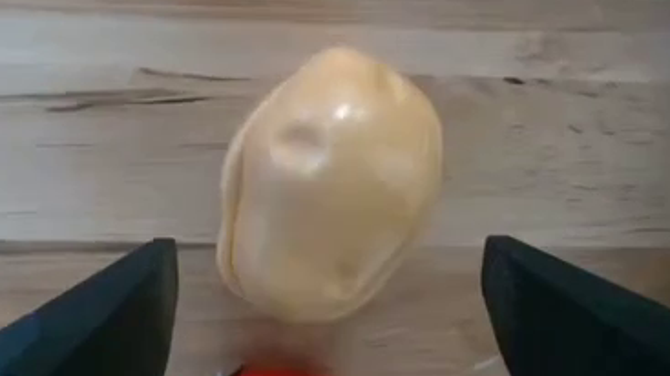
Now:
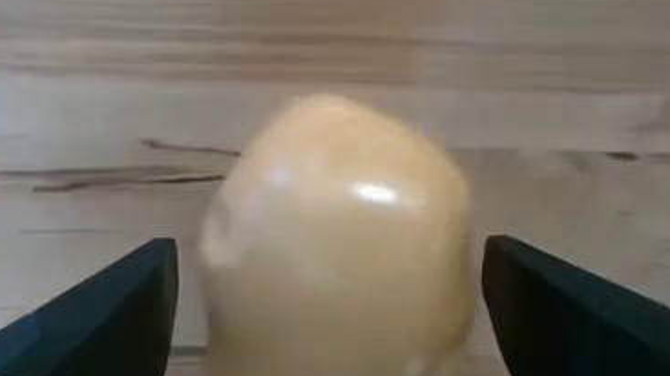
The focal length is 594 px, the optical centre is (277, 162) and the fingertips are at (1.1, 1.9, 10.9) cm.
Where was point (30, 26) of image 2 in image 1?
out of view
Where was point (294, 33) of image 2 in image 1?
out of view
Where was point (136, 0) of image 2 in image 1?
out of view
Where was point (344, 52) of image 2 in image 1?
out of view
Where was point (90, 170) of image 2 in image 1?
[94, 93]
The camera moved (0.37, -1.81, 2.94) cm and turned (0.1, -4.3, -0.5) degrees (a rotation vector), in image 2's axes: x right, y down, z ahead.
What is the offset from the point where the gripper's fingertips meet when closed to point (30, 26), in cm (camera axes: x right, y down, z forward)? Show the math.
Match in image 1: out of view, so can't triangulate
Estimated depth ≈ 10.8 cm
Right of the camera = (x - centre x) · depth / focal length = (30 - 277) · 10.8 / 594 = -4.5 cm
Down from the camera = (y - centre y) · depth / focal length = (26 - 162) · 10.8 / 594 = -2.5 cm
From the fingertips = (right, down, depth) - fingertips = (-4.5, -2.5, 10.8) - (1.1, 1.9, 10.9) = (-5.6, -4.4, -0.1) cm
Is that point where the fingertips would close? no
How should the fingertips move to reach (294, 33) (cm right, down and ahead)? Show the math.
Match in image 1: out of view, so can't triangulate
Estimated depth ≈ 10.7 cm
Right of the camera = (x - centre x) · depth / focal length = (294 - 277) · 10.7 / 594 = 0.3 cm
Down from the camera = (y - centre y) · depth / focal length = (33 - 162) · 10.7 / 594 = -2.3 cm
From the fingertips = (right, down, depth) - fingertips = (0.3, -2.3, 10.7) - (1.1, 1.9, 10.9) = (-0.8, -4.2, -0.2) cm
Is that point where the fingertips would close? no
